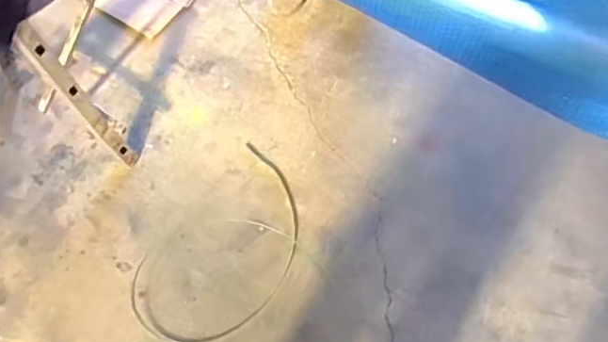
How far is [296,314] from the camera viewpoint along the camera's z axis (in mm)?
1328

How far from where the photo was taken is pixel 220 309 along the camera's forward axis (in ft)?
4.310

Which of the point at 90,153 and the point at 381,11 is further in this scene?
the point at 90,153

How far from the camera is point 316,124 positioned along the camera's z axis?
4.992 feet

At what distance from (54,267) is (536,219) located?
1153 mm

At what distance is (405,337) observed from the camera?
1331 millimetres

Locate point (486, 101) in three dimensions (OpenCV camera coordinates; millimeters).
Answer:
(448, -172, 1441)

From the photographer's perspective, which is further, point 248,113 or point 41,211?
point 248,113

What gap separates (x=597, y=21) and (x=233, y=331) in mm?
948

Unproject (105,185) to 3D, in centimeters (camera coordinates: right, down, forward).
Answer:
(-48.1, 3.4, 138.8)

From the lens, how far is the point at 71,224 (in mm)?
1352

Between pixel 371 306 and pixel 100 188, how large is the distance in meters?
0.701

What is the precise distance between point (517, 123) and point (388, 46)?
0.419 meters

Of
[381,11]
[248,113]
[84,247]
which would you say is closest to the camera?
[381,11]

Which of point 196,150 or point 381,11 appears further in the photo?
point 196,150

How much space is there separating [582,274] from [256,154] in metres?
0.833

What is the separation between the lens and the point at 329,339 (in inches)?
51.77

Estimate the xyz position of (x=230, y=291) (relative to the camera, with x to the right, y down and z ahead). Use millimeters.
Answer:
(-170, 277, 1333)

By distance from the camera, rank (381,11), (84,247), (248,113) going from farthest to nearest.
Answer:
1. (248,113)
2. (84,247)
3. (381,11)

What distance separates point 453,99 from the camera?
1492 millimetres

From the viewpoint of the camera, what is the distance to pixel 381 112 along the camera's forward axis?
1541mm

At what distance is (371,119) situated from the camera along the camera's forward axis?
1.530 m

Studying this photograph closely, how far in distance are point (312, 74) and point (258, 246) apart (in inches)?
20.12
